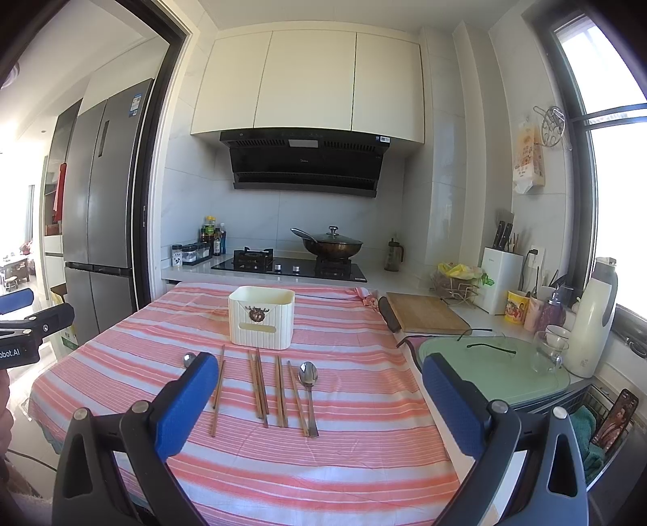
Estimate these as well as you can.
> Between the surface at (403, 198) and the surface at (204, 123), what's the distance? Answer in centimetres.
129.3 cm
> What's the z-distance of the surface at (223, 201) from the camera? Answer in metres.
1.543 m
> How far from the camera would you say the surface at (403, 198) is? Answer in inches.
58.1 in
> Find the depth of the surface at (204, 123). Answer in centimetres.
107.0 cm
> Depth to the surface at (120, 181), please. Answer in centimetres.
89.9 cm
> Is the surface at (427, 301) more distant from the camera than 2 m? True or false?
false
